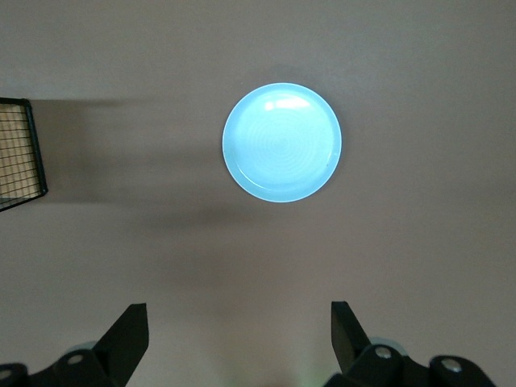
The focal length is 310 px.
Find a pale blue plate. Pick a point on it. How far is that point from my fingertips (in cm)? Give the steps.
Where the fingertips would meet: at (239, 308), depth ≈ 16.4 cm
Pale blue plate: at (282, 139), depth ≈ 49.7 cm
Forward = object depth − fingertip depth = 49.7 − 16.4 = 33.3 cm
Right of the fingertips ≈ 4.7 cm
Down from the fingertips ≈ -14.8 cm
Total distance = √(forward² + right² + down²) = √(33.3² + 4.7² + (-14.8)²) = 36.7 cm
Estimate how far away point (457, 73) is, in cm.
46.3
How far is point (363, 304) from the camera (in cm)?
56.9
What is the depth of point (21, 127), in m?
0.491
